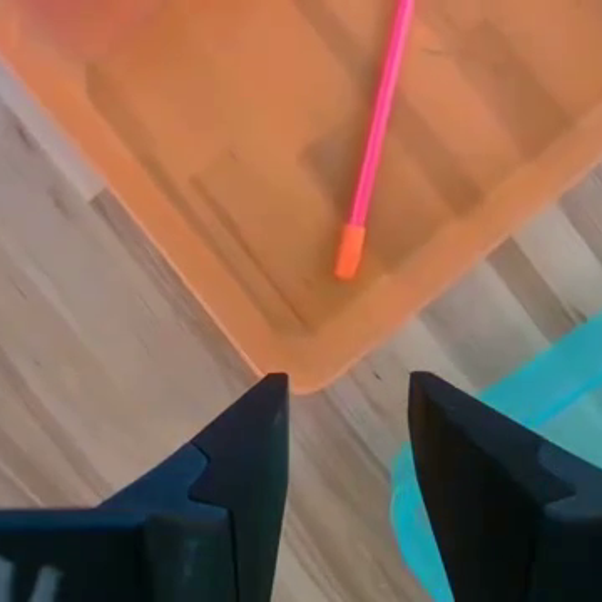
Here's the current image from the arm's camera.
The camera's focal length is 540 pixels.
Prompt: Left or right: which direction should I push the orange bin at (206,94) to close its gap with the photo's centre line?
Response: right

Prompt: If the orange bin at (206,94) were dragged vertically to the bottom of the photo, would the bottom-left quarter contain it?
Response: yes

